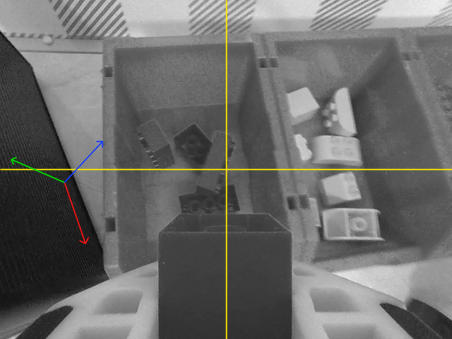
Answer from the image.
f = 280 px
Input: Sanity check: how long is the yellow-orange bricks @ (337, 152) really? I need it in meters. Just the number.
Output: 0.058
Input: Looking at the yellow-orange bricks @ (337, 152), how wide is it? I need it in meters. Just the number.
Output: 0.035
